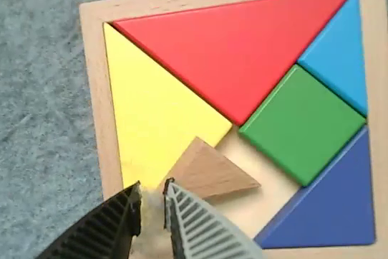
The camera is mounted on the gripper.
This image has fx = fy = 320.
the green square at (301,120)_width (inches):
1.4
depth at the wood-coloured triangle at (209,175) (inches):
5.2
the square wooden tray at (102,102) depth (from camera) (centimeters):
14.1
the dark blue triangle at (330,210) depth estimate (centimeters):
12.9
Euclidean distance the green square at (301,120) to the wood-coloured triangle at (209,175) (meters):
0.042
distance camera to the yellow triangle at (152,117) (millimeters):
137
